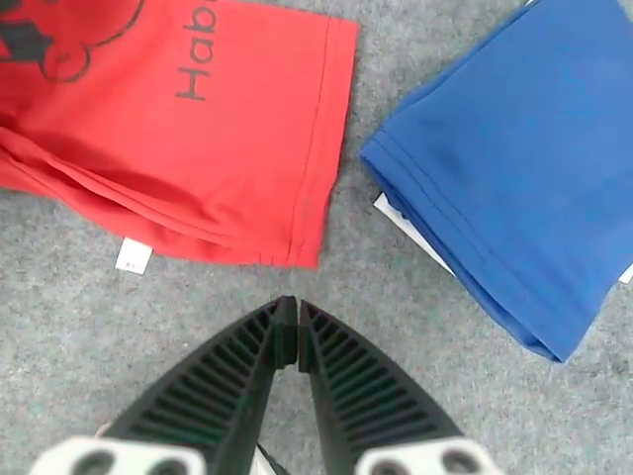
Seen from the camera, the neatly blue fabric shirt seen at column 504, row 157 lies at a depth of 23 cm.
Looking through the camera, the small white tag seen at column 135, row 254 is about 25 cm away.
